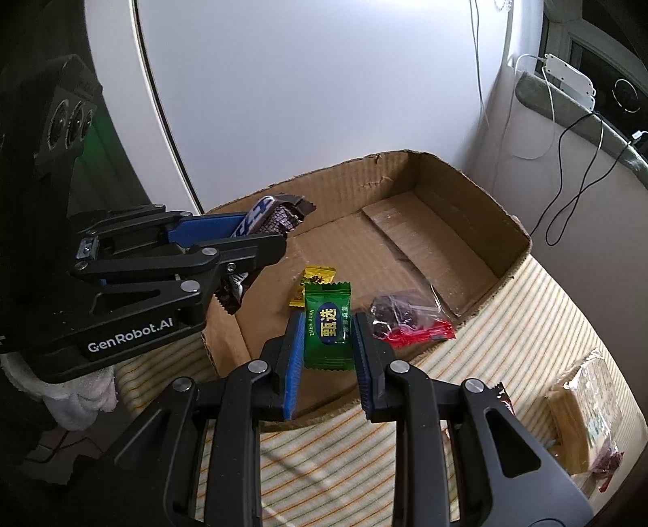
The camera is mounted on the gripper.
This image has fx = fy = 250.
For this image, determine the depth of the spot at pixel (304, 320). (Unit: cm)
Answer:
11.8
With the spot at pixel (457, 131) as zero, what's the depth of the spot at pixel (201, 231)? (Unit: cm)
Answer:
-27.0
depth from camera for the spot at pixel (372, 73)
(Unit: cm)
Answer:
23.5
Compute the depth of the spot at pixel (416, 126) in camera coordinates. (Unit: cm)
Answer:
34.0
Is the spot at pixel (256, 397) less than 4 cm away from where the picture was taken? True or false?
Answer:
False.
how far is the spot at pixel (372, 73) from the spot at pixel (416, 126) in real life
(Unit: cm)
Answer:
13.8
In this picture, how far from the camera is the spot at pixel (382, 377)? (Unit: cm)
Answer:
7.6
